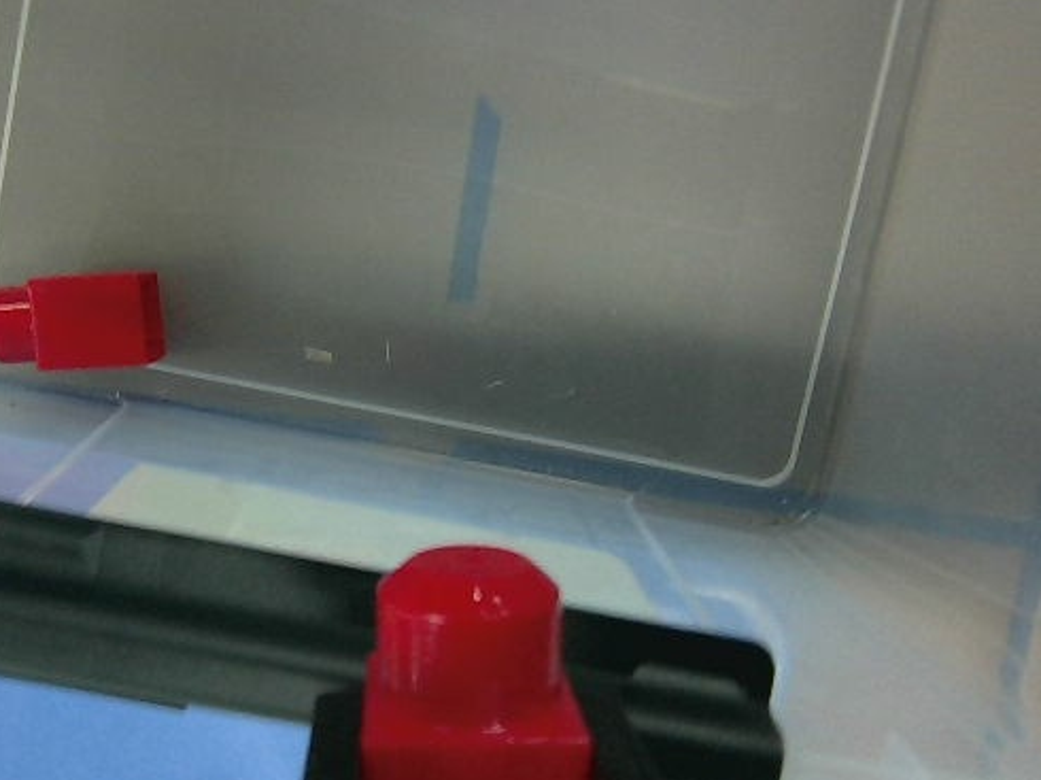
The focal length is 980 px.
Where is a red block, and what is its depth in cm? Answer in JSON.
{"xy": [86, 321], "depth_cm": 32.9}
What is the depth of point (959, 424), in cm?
37.6
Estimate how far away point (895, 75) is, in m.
0.361
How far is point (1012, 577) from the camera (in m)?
0.382
